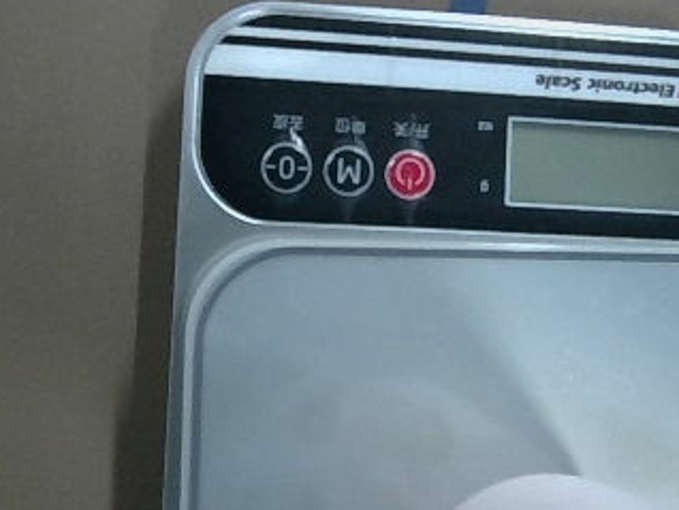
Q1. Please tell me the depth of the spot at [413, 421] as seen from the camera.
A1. 22.2 cm

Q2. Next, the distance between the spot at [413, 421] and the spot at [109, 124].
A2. 10.3 cm

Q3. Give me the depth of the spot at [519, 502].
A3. 21.5 cm

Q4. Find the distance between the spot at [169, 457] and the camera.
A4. 22.0 cm

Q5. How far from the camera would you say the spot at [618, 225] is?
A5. 24.2 cm

